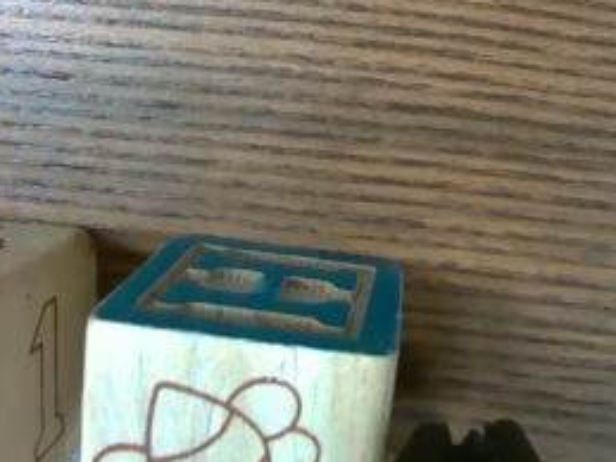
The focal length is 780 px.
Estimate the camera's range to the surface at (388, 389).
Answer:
From the viewpoint of this photo, the surface at (388, 389) is 8.2cm away.
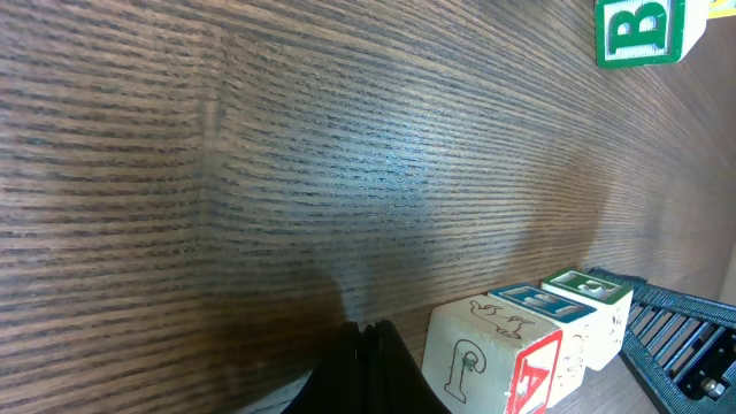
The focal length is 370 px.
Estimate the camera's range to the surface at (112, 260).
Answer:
From the viewpoint of this photo, the surface at (112, 260) is 6.3cm away.
